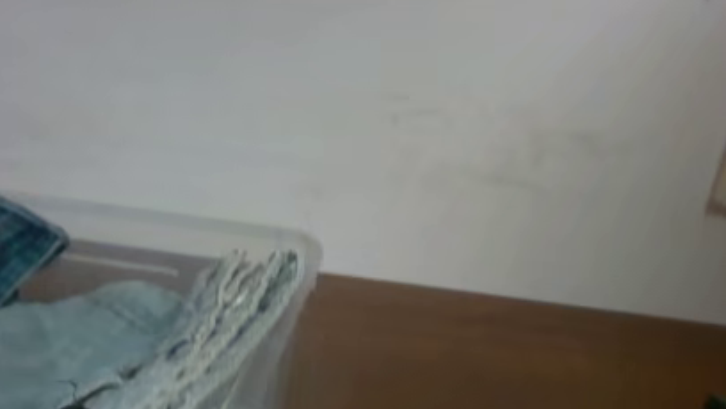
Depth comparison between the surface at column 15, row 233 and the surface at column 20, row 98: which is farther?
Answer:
surface at column 20, row 98
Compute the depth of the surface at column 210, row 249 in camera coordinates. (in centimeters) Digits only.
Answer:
39.5
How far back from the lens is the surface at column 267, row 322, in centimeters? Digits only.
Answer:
25.5
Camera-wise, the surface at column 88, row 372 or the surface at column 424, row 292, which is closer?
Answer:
surface at column 88, row 372
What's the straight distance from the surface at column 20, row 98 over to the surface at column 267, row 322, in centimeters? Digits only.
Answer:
51.9
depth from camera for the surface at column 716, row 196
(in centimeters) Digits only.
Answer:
58.7
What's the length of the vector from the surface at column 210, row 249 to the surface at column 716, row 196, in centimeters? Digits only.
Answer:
50.9
